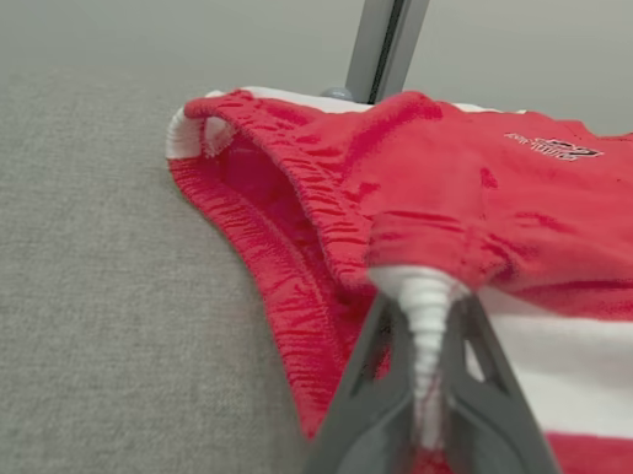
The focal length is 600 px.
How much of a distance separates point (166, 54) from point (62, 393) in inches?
21.56

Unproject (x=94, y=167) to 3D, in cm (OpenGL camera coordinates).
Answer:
(-8.2, 2.6, -25.2)

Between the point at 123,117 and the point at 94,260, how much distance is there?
0.355 ft

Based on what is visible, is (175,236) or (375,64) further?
(375,64)

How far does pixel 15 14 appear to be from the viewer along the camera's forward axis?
0.626m

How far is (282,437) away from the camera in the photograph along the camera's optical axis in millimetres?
162

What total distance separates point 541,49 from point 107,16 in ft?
1.471

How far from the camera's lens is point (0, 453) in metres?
0.150

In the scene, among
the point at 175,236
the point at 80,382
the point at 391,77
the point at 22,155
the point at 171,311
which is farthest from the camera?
the point at 391,77

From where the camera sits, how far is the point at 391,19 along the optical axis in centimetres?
65.1

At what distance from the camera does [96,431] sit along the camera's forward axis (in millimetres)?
158

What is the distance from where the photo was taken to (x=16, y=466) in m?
0.148

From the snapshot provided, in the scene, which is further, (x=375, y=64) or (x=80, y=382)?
(x=375, y=64)

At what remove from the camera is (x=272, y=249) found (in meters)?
0.206

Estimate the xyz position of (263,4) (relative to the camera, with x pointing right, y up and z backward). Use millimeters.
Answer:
(-49, 232, -630)

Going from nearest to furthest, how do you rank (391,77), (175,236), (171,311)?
(171,311), (175,236), (391,77)

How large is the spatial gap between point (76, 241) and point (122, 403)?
0.069 m

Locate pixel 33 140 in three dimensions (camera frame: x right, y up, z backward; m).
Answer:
(-0.108, 0.038, -0.263)

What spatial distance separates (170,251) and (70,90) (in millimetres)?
136

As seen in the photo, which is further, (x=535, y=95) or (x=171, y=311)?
(x=535, y=95)

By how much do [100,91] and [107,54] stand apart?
36.4cm

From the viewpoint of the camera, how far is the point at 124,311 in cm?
19.0

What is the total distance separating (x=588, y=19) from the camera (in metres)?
0.633
